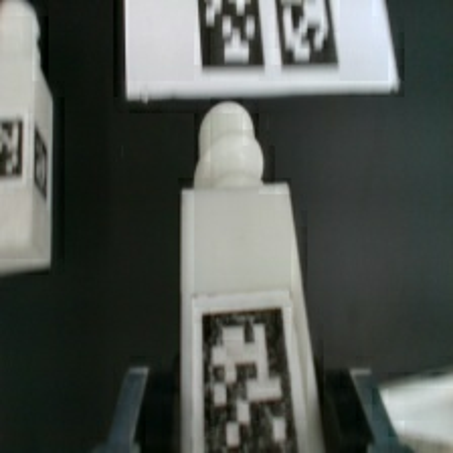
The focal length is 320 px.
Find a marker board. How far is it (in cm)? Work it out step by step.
Position in the image: (253, 45)
Edges: (127, 50), (392, 44)
Size in the image = sqrt((392 - 127)**2 + (50 - 44)**2) = 265 px
True size ~ 20.6 cm
Distance = focal length * true size / size in the image = 320 * 20.6 / 265 = 24.9 cm
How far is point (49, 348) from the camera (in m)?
0.182
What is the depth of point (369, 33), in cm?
25.8
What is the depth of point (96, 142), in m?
0.204
